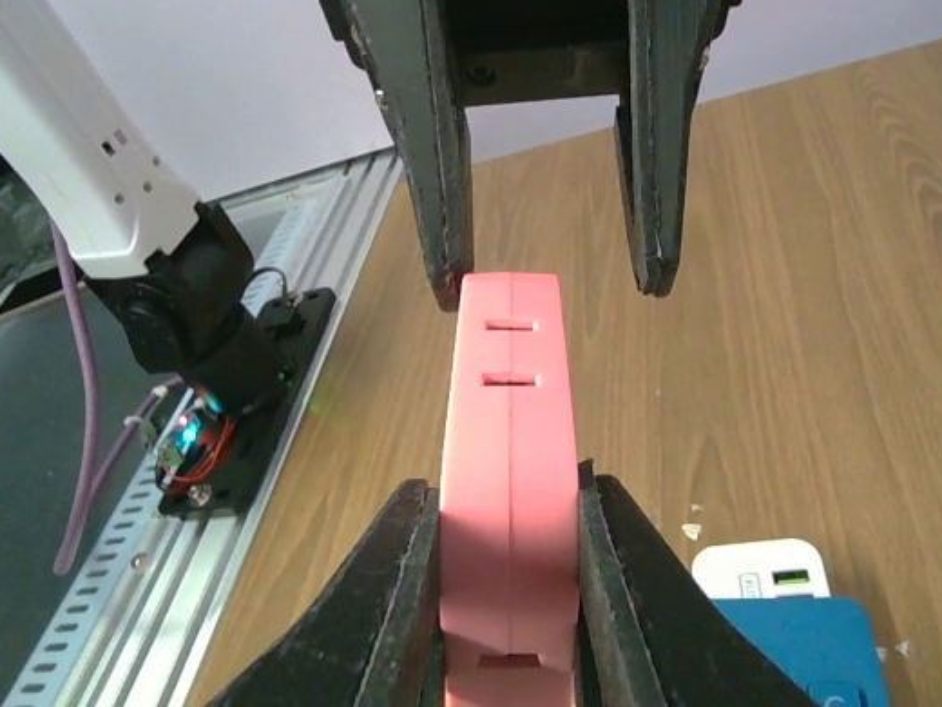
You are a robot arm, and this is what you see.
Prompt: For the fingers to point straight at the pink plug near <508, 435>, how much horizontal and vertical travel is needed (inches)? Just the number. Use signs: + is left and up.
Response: 0.0, 0.5

